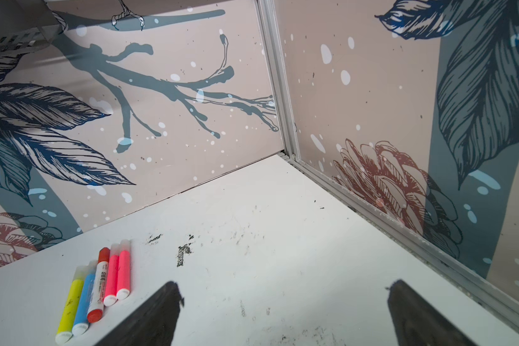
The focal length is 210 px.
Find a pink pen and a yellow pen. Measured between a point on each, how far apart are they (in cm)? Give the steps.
Pink pen: pixel (114, 249), depth ≈ 38.7 cm
Yellow pen: pixel (66, 323), depth ≈ 28.0 cm
Difference in the image plane ≈ 5.8 cm
Depth difference = 38.7 - 28.0 = 10.7 cm
Total distance = sqrt(difference in the image plane^2 + depth difference^2) = sqrt(5.8^2 + 10.7^2) = 12.2 cm
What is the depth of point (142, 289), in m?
0.32
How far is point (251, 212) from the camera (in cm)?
42.0
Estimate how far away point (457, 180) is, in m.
0.26
